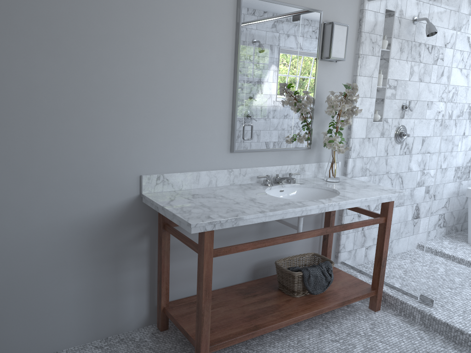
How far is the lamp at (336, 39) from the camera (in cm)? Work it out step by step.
Edges: (335, 22), (332, 61)
Physical size ≈ 28.1 cm
Size in the image = √((335 − 332)² + (61 − 22)²) = 39 px
Focal length ≈ 410 px
Distance from the camera = focal length × physical size ÷ size in the image = 410 × 28.1 ÷ 39 = 295.4 cm
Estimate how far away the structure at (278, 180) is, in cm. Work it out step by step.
Edges: (262, 181), (296, 179)
Physical size ≈ 23.4 cm
Size in the image = √((296 − 262)² + (181 − 179)²) = 34 px
Distance from the camera = focal length × physical size ÷ size in the image = 410 × 23.4 ÷ 34 = 282.2 cm
